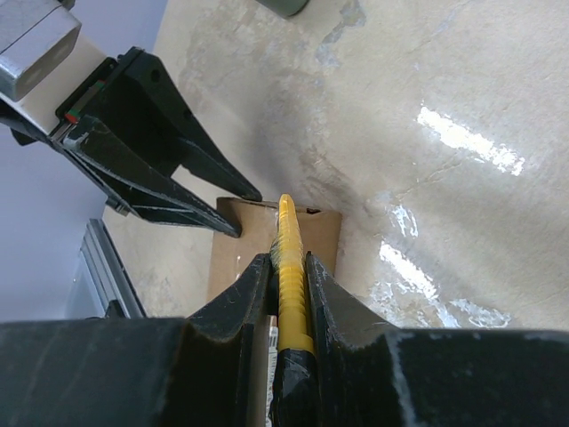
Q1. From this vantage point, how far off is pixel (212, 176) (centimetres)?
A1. 26.7 centimetres.

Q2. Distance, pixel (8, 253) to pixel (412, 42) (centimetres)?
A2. Looks like 72.8 centimetres.

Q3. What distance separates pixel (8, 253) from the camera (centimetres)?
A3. I'd estimate 62.1 centimetres.

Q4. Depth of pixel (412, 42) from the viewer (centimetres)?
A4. 24.6 centimetres or so.

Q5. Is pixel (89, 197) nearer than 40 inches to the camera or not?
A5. yes

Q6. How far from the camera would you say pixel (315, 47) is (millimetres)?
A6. That's 308 millimetres.

